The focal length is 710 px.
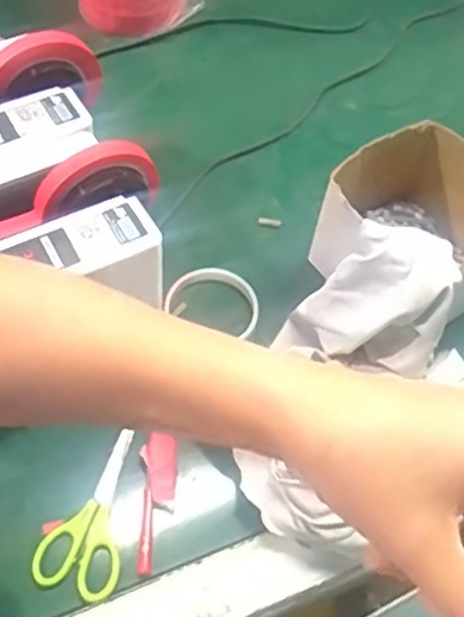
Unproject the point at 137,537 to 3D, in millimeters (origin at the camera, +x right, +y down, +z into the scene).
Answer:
(-70, 167, 541)

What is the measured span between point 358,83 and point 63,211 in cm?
45.5

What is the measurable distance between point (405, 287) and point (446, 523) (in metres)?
0.338

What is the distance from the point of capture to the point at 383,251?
54.2 centimetres

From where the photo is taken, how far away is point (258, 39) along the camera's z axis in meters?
0.863

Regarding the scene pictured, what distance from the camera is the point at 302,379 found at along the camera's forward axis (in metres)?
0.242

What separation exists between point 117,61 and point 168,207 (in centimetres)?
22.4

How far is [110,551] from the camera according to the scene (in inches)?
21.05

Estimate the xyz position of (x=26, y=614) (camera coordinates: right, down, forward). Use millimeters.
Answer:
(-141, 208, 508)

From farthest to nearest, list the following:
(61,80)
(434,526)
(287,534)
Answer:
(61,80) > (287,534) > (434,526)

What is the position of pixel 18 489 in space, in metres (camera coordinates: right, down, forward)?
(-0.163, 0.136, 0.553)

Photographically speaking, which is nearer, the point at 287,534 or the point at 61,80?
the point at 287,534

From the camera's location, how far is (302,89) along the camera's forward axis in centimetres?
80.5

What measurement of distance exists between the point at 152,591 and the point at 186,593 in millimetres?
23

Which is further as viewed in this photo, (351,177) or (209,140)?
(209,140)

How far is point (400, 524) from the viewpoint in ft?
0.727

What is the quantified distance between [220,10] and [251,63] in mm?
106

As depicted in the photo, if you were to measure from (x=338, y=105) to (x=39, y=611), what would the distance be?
1.926ft

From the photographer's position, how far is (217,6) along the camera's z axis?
88.2 cm

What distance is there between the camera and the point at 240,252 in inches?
27.02

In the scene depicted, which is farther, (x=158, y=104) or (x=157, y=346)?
(x=158, y=104)

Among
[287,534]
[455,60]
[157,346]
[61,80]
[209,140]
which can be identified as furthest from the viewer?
[455,60]

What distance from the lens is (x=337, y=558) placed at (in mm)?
536
